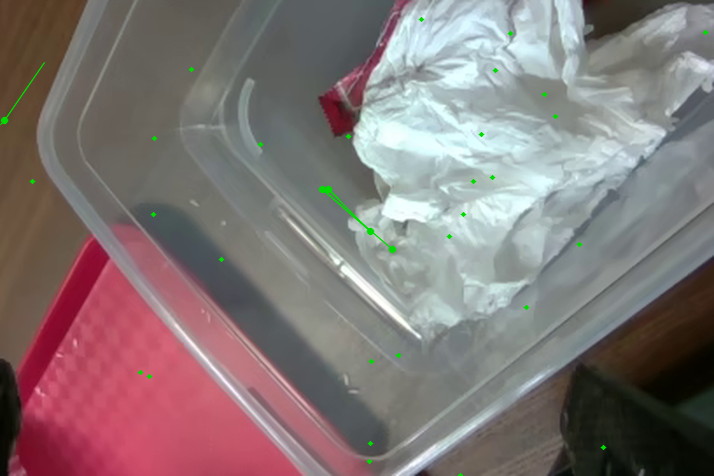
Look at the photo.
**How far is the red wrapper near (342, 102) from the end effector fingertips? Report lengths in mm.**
170

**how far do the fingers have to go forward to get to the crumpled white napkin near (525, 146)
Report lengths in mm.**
109

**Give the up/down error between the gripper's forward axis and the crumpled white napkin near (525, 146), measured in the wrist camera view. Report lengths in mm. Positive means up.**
2

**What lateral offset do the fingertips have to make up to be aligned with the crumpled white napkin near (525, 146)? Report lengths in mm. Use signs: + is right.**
79

